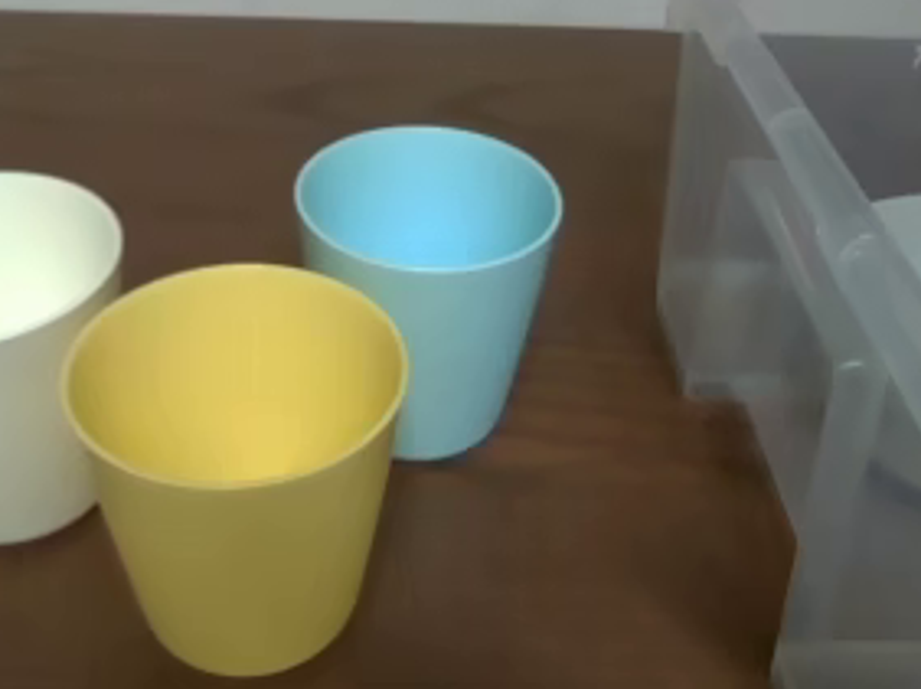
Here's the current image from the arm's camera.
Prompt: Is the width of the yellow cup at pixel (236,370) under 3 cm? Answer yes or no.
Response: No

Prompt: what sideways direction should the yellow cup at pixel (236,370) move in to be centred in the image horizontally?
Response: Right

